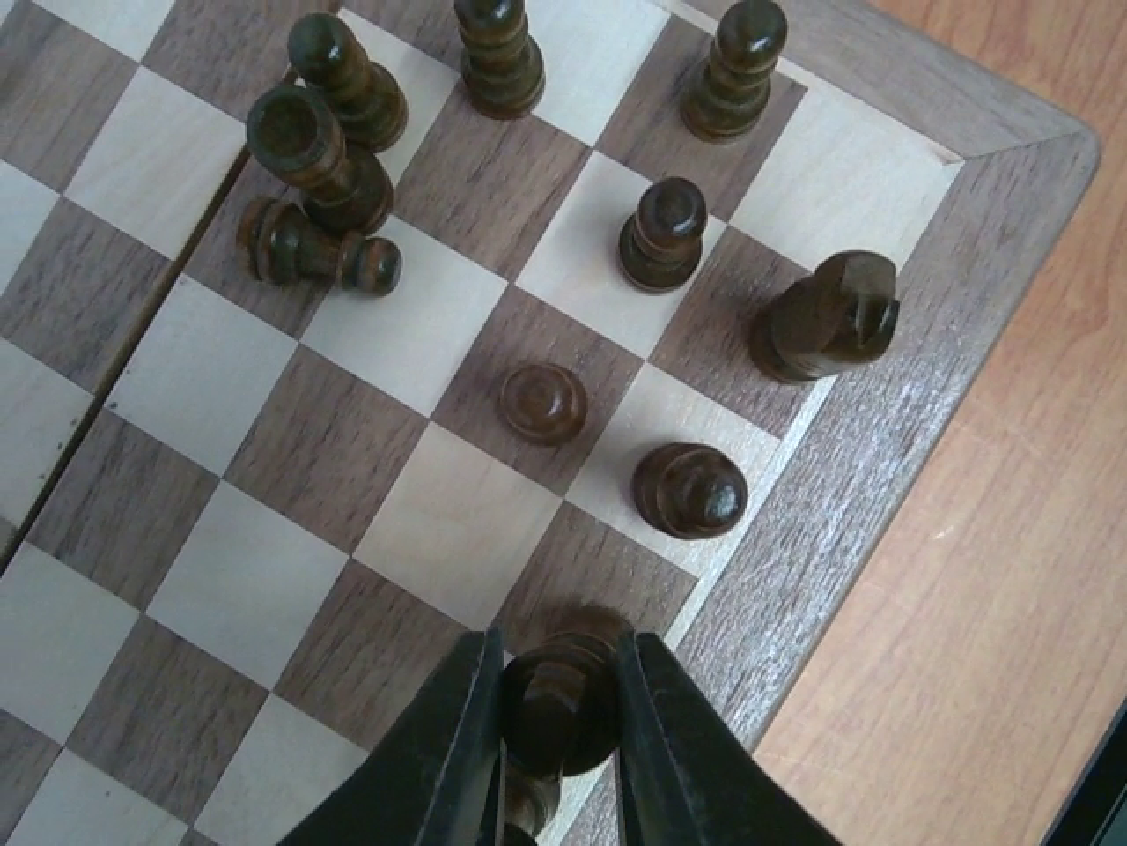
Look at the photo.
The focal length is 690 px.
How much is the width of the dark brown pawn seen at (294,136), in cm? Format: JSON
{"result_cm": 1.1}

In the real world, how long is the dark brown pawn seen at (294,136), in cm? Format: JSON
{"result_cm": 3.1}

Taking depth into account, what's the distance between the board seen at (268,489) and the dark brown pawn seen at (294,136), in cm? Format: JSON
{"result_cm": 6.6}

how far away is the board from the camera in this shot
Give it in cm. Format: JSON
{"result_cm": 13.3}

